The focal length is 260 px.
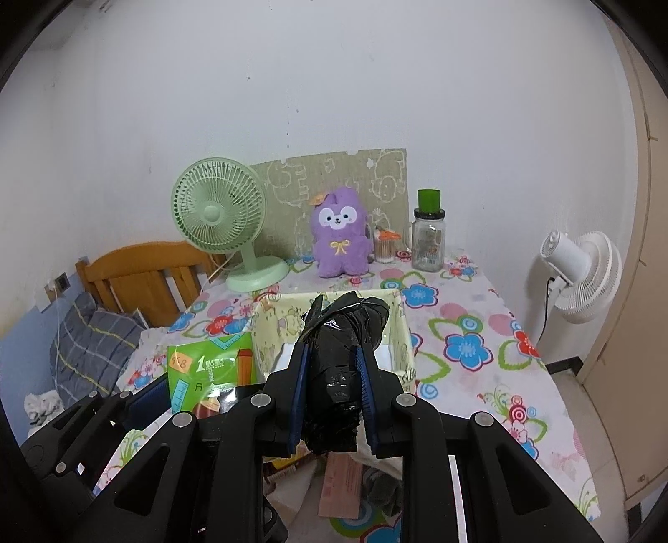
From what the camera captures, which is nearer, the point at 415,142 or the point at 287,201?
the point at 415,142

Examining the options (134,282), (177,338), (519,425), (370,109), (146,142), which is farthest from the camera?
(134,282)

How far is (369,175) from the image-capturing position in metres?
0.616

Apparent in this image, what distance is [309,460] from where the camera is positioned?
218mm

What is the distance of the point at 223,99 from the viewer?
52.4 centimetres

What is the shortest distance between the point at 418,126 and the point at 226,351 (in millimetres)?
661

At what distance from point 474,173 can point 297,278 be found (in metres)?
0.554

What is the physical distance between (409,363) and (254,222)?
417mm

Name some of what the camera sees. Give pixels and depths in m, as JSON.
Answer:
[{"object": "floral worktop", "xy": [479, 346], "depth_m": 0.348}, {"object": "green tissue pack", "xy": [209, 367], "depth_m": 0.115}]

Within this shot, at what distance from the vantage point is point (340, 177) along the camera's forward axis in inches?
24.64

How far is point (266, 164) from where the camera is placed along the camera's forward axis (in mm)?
621

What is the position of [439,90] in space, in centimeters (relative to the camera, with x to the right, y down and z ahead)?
(27.6, -50.0, 47.1)

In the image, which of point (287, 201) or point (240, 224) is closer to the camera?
point (240, 224)

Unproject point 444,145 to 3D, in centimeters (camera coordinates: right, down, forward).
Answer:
(29.1, -36.4, 54.9)

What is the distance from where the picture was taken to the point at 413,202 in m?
0.637

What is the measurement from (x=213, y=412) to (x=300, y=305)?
0.868 ft

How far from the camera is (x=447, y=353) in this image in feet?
1.143

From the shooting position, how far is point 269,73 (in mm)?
487
